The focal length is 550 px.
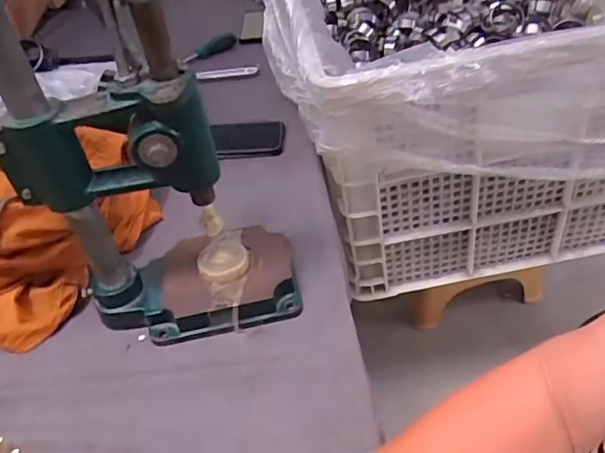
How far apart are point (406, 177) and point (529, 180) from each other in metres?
0.194

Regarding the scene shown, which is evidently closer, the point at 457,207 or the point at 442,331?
the point at 457,207

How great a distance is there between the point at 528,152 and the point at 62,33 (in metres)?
0.873

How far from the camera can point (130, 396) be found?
1.663ft

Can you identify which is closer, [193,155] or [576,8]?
[193,155]

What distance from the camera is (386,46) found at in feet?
3.698

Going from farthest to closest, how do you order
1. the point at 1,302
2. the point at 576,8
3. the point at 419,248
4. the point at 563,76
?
1. the point at 576,8
2. the point at 419,248
3. the point at 563,76
4. the point at 1,302

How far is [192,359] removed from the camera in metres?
0.532

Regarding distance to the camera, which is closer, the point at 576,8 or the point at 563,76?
the point at 563,76

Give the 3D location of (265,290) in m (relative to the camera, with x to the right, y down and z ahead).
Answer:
(-0.037, 0.063, 0.554)

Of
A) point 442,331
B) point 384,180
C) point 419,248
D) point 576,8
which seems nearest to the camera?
point 384,180

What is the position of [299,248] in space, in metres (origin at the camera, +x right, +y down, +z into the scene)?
(-0.003, 0.025, 0.612)

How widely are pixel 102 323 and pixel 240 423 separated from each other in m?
0.201

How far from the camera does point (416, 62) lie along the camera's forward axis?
66.0 centimetres

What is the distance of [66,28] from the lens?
3.437 ft

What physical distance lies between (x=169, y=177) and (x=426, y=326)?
1.076m

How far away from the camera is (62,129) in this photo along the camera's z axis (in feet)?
1.468

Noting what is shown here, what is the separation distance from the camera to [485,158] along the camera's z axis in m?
0.762

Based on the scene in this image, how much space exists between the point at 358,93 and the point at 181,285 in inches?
12.28

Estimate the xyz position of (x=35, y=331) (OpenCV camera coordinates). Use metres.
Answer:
(-0.271, 0.106, 0.570)

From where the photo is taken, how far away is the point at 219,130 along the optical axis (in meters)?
0.839

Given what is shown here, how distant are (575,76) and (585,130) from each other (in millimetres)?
92

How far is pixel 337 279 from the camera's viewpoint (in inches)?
23.27
